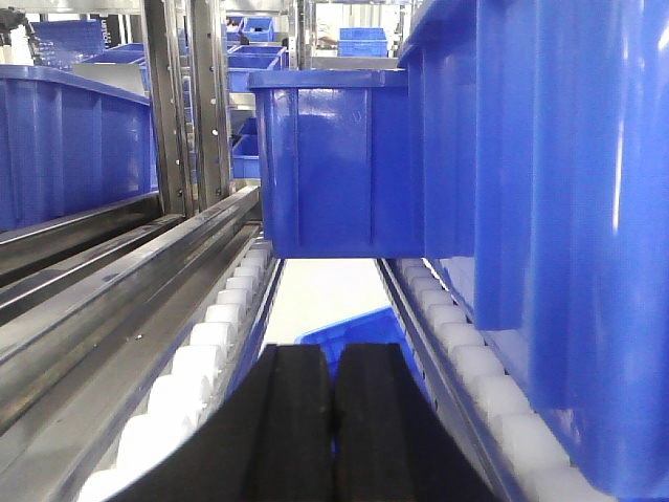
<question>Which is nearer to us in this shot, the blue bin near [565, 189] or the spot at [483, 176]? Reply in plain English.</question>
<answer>Between the blue bin near [565, 189] and the spot at [483, 176], the lens is nearest to the blue bin near [565, 189].</answer>
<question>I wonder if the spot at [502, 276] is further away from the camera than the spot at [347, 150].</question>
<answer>No.</answer>
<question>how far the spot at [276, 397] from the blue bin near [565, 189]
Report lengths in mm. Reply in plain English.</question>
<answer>The Euclidean distance from the spot at [276, 397] to the blue bin near [565, 189] measures 138 millimeters.</answer>
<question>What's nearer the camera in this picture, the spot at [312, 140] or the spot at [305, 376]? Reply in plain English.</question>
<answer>Of the spot at [312, 140] and the spot at [305, 376], the one in front from the camera's view is the spot at [305, 376].</answer>
